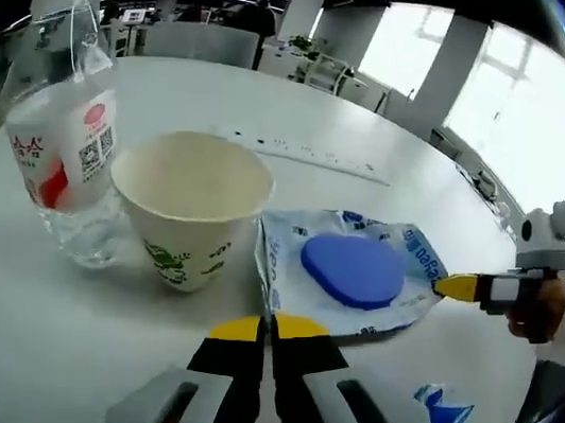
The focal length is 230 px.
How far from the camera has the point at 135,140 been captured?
21.4 cm

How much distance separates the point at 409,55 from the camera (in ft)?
7.787

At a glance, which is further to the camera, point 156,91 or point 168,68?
point 168,68

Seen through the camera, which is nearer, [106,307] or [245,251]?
[106,307]

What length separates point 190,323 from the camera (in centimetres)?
11.5

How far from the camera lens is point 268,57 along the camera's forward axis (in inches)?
93.80

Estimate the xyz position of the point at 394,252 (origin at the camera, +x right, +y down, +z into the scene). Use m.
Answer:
(0.118, 0.043, 0.213)

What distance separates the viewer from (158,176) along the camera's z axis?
103mm

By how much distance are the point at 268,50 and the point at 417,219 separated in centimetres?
289.3

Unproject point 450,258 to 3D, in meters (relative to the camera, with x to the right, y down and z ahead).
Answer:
(0.272, 0.072, 0.280)

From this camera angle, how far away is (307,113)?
469 millimetres

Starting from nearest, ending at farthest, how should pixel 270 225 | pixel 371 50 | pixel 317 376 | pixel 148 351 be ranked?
pixel 317 376
pixel 148 351
pixel 270 225
pixel 371 50

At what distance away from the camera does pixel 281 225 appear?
0.186 metres

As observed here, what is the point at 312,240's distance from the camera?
0.183 metres

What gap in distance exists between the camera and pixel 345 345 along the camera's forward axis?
0.138 meters

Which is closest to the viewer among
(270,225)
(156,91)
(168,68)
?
(270,225)

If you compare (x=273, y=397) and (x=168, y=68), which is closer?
(x=273, y=397)

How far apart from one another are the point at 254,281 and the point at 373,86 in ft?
13.082

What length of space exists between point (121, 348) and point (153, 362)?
21 mm

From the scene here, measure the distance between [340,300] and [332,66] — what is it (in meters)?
3.241

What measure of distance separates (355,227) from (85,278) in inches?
9.50

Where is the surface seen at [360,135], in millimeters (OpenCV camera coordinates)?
(192, -186, 503)

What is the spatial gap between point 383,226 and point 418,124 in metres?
1.373
